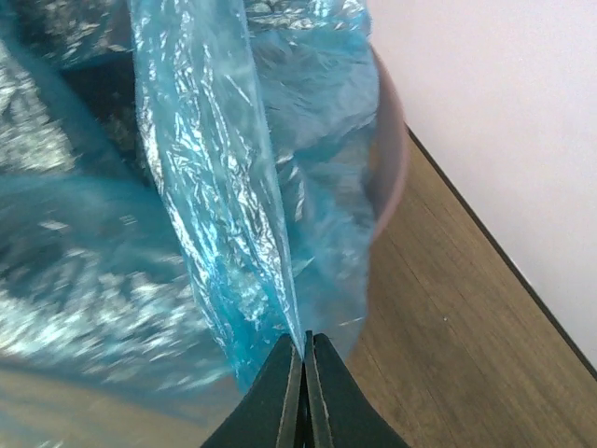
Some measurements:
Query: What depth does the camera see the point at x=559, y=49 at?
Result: 45.2 cm
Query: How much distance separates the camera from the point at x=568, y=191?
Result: 49.3 cm
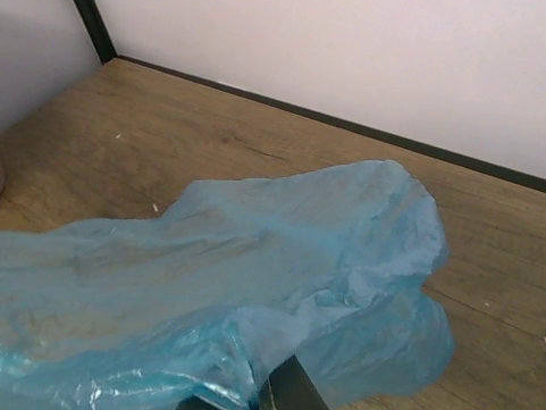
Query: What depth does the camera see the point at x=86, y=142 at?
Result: 66.8 cm
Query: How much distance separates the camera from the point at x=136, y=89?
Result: 75.3 cm
